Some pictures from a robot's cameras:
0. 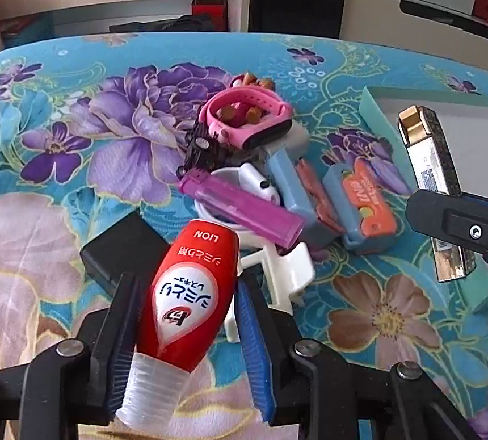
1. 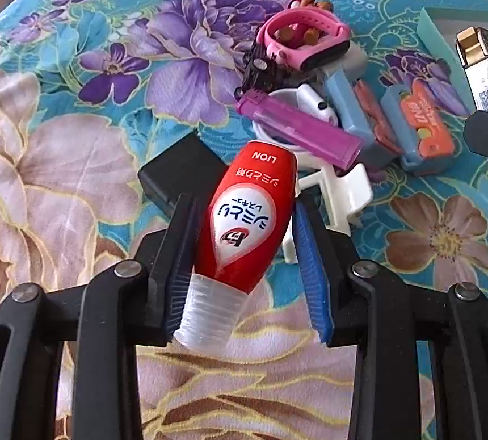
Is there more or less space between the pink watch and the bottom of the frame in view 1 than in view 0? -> More.
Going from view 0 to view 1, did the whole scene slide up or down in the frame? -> Up.
